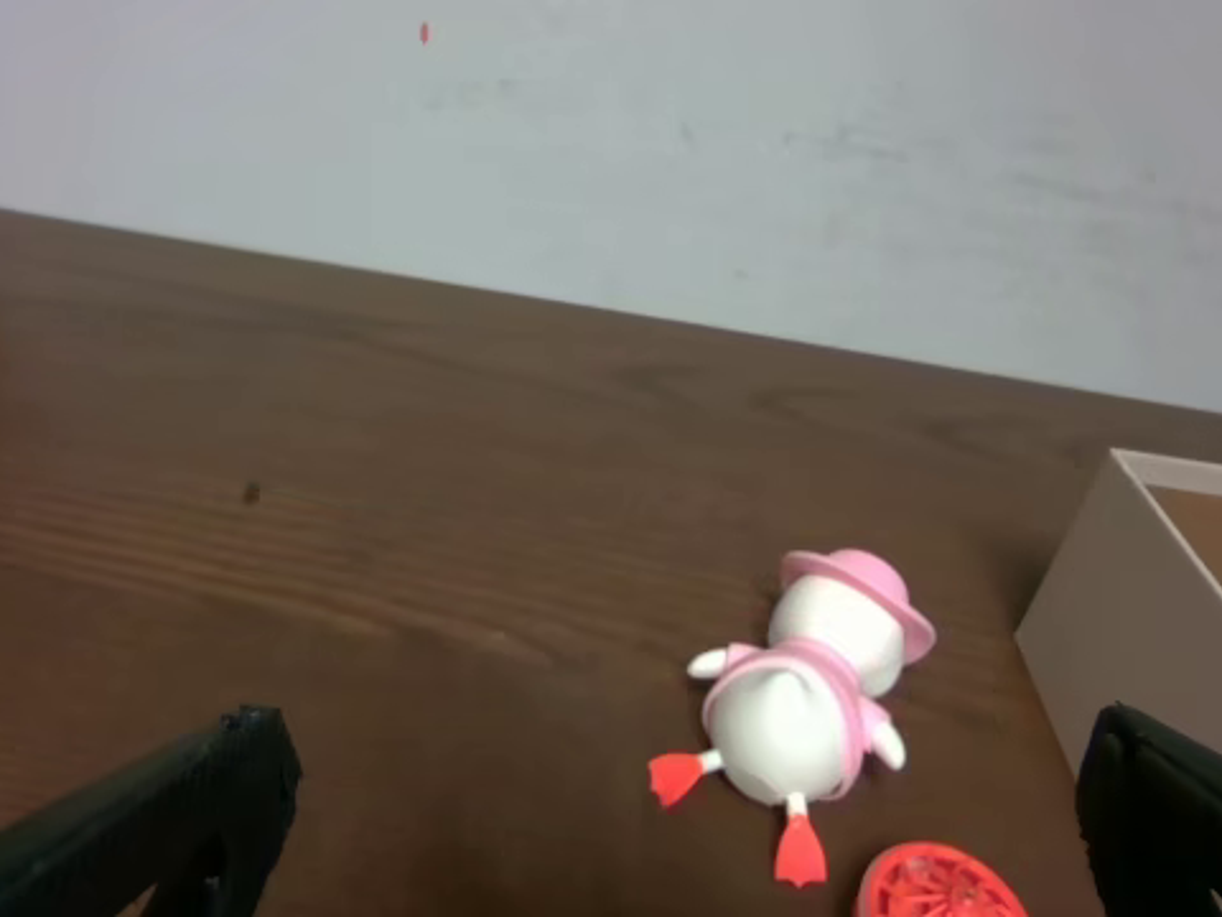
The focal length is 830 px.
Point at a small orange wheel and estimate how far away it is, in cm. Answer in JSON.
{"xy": [930, 880], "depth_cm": 24.3}
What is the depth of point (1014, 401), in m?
0.590
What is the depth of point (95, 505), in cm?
35.7
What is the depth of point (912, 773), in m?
0.304
